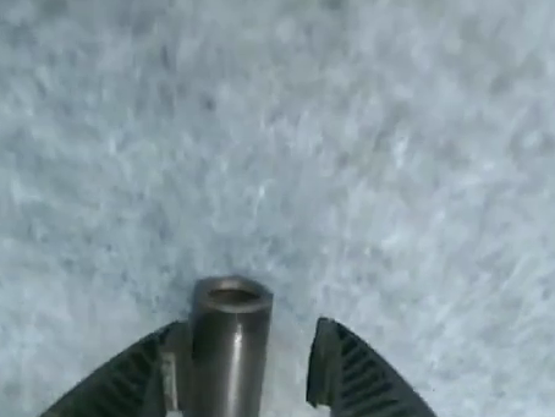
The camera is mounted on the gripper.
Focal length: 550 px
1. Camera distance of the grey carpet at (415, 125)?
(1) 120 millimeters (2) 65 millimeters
1
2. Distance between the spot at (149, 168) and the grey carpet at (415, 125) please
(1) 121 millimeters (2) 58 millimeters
2
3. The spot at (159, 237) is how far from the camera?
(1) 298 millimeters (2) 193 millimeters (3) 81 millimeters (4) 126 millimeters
4
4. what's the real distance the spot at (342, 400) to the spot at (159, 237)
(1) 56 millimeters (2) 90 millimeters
1
